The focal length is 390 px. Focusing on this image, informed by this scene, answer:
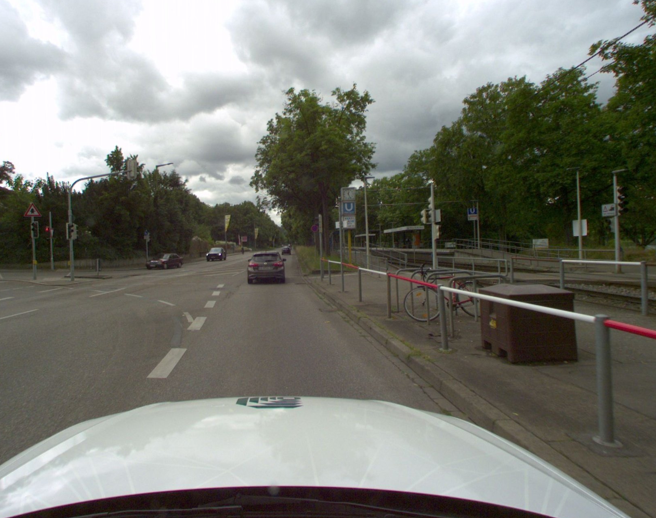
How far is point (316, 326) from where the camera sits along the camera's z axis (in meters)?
8.16

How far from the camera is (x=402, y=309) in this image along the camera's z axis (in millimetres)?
9171

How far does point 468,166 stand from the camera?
135 feet

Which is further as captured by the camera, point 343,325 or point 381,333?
point 343,325

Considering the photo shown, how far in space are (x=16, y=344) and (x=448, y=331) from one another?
23.9 ft

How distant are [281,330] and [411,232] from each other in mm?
47917

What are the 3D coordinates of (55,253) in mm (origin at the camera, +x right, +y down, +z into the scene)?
(-21218, -395, 27555)

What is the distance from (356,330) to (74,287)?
15485 millimetres

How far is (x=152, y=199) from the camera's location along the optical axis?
39564mm

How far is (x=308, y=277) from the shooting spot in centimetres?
2114

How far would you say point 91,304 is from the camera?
11.1m

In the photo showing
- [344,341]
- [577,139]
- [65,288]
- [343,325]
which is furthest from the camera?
[577,139]

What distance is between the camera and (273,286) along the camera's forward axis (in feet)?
55.2

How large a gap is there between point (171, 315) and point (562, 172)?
82.5 feet

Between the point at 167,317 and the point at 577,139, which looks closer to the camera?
the point at 167,317

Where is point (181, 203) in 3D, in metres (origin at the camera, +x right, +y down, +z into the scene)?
(-18.93, -7.02, 47.89)

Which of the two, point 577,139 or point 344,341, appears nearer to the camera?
point 344,341

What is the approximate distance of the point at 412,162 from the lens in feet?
179

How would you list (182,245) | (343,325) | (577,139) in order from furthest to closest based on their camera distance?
(182,245) > (577,139) > (343,325)

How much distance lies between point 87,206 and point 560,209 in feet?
119

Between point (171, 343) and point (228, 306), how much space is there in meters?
4.44

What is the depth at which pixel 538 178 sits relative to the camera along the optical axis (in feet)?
92.0

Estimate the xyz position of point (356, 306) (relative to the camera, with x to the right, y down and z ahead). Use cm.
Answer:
(62, 116, 1012)
